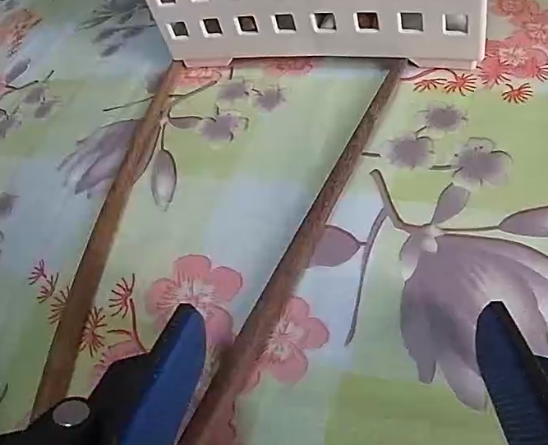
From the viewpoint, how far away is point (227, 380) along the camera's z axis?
0.135m

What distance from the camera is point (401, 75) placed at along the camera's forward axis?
0.631 ft

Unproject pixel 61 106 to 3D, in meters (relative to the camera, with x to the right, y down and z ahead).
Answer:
(-0.114, -0.059, 0.247)

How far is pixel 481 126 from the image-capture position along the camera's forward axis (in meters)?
0.167

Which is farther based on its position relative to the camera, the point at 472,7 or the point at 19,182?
the point at 19,182

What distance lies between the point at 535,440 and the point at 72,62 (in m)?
0.291

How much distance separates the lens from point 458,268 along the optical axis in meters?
0.139

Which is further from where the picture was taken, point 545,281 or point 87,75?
point 87,75

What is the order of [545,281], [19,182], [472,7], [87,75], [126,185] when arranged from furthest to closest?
1. [87,75]
2. [19,182]
3. [126,185]
4. [472,7]
5. [545,281]

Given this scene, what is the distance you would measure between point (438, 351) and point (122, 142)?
0.509 feet

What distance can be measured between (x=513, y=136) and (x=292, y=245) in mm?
86

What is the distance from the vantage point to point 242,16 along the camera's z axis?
0.196 m

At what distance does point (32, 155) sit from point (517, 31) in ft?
0.767

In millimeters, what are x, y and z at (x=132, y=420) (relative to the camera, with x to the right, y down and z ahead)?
(-25, 34, 80)

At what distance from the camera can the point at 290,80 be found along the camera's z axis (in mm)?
207

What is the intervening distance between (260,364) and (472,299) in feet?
0.201

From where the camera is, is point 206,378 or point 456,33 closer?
point 206,378

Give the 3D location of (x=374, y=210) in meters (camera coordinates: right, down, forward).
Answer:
(0.032, -0.004, 0.158)

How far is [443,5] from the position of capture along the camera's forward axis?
163mm

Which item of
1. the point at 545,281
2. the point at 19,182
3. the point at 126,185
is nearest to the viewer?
the point at 545,281

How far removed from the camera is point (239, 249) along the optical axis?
16.3 centimetres

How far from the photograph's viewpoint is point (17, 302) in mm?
175

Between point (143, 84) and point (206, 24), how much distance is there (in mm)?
48
